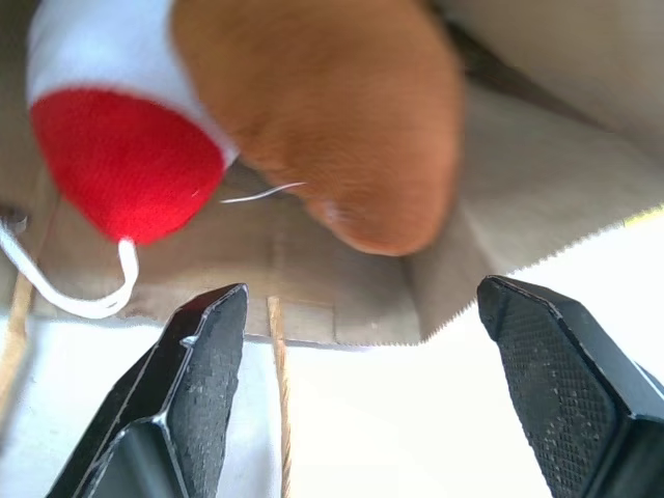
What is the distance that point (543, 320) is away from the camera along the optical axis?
7.6 centimetres

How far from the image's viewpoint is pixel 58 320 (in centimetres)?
11.3

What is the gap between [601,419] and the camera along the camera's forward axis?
6.1cm

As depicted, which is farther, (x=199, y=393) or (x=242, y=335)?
(x=242, y=335)

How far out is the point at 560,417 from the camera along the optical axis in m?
0.070

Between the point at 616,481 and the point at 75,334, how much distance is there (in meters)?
0.126

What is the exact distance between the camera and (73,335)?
11.4 cm

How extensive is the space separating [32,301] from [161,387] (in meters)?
0.076

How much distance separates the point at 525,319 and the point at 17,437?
0.406 ft

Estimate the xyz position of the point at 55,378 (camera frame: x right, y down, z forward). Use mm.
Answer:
(-73, 35, 109)

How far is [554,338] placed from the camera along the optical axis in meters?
0.072

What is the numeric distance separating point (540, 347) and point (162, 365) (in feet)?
0.220

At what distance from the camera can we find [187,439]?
6.4 cm

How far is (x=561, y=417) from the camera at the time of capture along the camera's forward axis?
7.0 cm

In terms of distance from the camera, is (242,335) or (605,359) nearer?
(605,359)

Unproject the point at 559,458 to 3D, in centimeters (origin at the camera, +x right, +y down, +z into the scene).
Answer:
(4.1, 3.7, 7.2)

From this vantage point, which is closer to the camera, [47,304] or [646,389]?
[646,389]
